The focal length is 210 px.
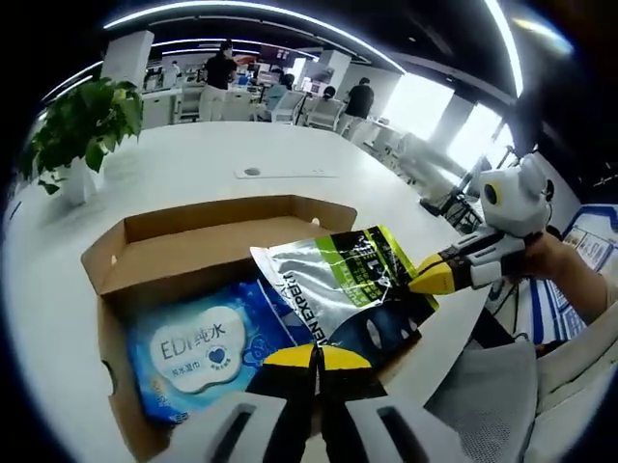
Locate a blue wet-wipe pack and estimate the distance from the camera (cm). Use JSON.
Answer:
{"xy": [199, 352], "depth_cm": 14.7}

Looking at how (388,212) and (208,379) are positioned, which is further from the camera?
(388,212)

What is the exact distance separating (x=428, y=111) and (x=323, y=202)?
4880 millimetres

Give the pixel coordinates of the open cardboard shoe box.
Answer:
(193, 254)

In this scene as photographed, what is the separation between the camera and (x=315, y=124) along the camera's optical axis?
105.35 inches

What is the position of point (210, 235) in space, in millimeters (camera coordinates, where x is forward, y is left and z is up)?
(247, 145, 21)

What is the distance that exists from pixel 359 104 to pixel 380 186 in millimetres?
2818

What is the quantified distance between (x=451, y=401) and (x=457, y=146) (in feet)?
15.039

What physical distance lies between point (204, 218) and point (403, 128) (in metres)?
5.027

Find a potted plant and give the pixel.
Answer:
(83,130)

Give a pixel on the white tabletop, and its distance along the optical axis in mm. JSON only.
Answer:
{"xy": [290, 145], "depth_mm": 690}

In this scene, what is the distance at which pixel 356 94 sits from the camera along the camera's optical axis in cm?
243.2

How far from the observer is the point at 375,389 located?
6.0 centimetres

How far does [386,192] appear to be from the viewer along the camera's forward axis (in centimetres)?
65.6

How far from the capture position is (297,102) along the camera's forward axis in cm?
215.4

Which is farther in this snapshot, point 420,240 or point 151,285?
point 420,240

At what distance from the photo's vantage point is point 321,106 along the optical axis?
2.459 m

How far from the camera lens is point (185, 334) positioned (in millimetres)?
154

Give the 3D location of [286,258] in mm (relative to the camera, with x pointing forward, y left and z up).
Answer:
(164, 26, -6)

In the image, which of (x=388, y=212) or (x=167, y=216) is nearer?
(x=167, y=216)

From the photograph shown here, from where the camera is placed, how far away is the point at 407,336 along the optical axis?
6.18 inches
